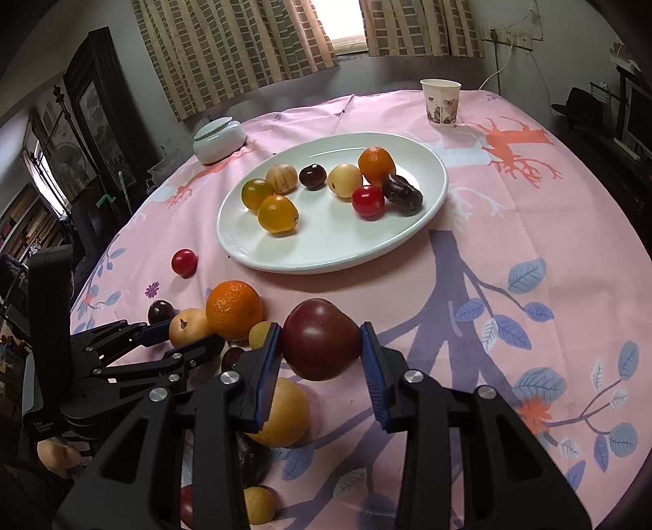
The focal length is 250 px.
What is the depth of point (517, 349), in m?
0.123
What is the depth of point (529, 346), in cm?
12.0
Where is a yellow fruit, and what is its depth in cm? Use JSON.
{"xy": [288, 422], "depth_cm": 11.9}
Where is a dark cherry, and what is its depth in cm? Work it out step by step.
Pixel: (313, 175)
Endpoints: (301, 182), (325, 170)
Size in pixels = √((325 − 301)² + (182 − 170)²) = 27 px
True size ≈ 3.3 cm
Depth = focal length × true size ÷ size in pixels = 250 × 3.3 ÷ 27 = 30.6 cm
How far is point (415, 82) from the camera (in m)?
0.825
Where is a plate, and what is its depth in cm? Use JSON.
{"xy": [331, 238], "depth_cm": 23.4}
